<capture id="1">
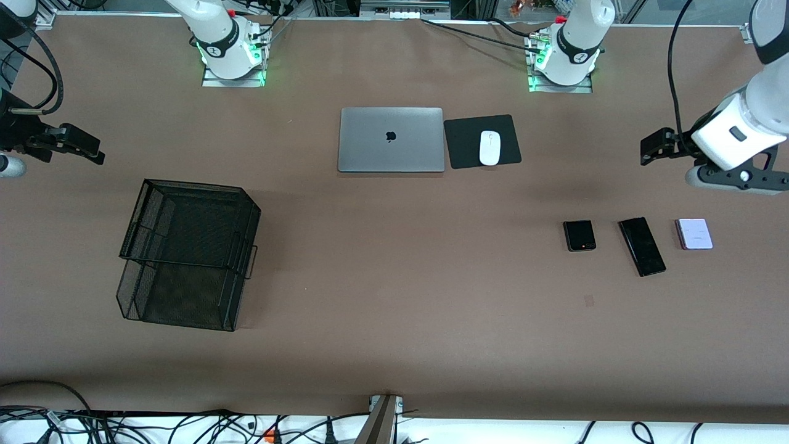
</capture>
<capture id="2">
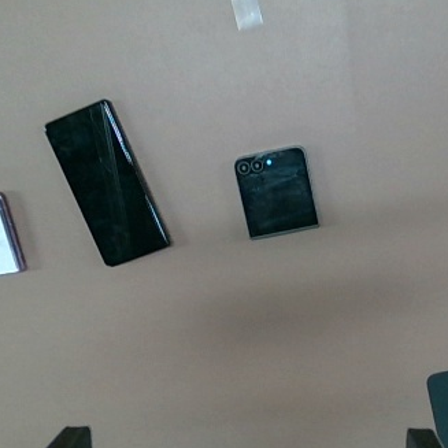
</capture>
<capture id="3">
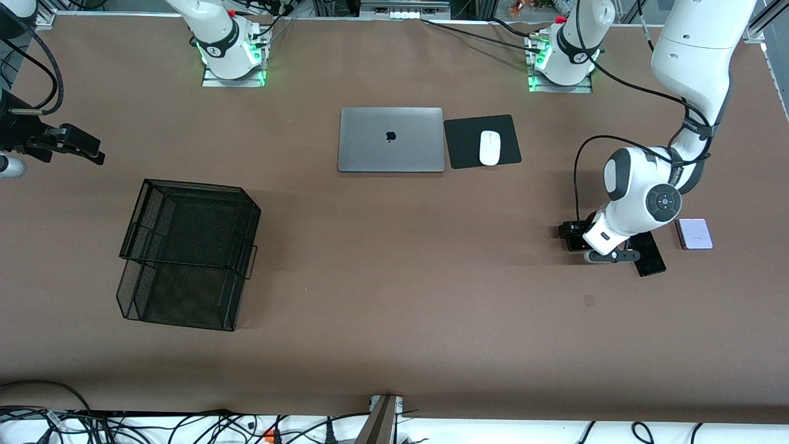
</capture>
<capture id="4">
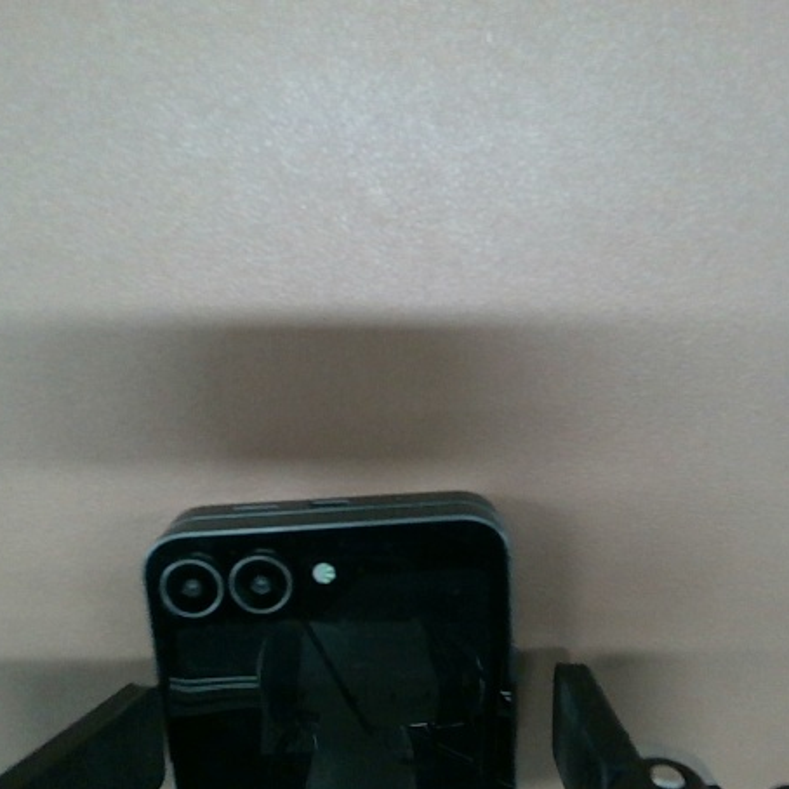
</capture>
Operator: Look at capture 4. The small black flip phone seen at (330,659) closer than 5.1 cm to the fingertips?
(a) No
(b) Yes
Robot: (b)
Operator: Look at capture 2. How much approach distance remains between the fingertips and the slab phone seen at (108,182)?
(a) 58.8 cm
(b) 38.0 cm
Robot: (b)
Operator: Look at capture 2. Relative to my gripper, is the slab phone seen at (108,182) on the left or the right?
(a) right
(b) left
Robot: (b)
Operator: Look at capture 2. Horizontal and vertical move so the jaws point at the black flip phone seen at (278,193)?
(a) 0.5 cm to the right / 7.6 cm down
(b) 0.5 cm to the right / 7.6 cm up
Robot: (b)
